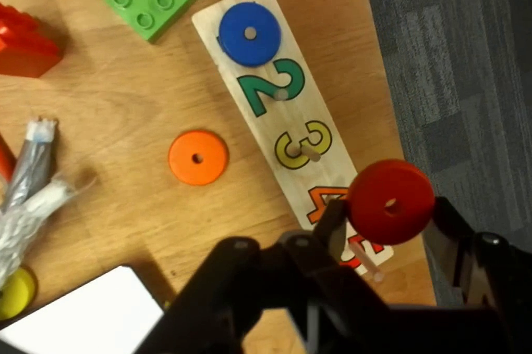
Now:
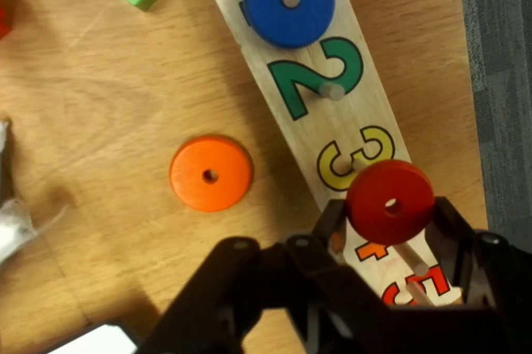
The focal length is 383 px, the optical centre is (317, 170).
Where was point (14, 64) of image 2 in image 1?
[62, 82]
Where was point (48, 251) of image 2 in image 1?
[79, 217]
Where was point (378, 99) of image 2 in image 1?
[317, 101]
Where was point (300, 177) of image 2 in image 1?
[265, 161]
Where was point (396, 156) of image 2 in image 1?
[334, 143]
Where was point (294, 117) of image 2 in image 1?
[256, 115]
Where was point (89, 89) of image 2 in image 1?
[112, 98]
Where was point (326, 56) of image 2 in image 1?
[278, 71]
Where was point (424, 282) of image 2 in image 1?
[363, 242]
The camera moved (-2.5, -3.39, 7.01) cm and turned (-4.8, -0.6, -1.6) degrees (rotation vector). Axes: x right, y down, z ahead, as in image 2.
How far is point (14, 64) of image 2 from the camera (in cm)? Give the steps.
Same point in image 1: (62, 82)
Lens distortion: small
Without the rotation = (62, 82) rotated by (4.8, 0.6, 1.6) degrees = (65, 41)
Parallax in x = 65 - 14 = 51 px
Pixels from centre = 65 - 317 = -252 px
Depth = (focal length * move right - pixels from centre * move ahead) / parallax = (383 * (-2.5) - (-252) * 7.01) / 51 = (-957.5 - (-1766.52)) / 51 = 809.02 / 51 = 15.9 cm
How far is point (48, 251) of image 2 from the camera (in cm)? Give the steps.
Same point in image 1: (79, 217)
Lens distortion: small
Without the rotation = (79, 217) rotated by (4.8, 0.6, 1.6) degrees = (85, 178)
Parallax in y = 178 - 251 = -73 px
Pixels from centre = 178 - 170 = 8 px
Depth = (focal length * move down - pixels from centre * move ahead) / parallax = (383 * (-3.39) - 8 * 7.01) / (-73) = (-1298.37 - 56.08) / (-73) = -1354.45 / (-73) = 18.6 cm
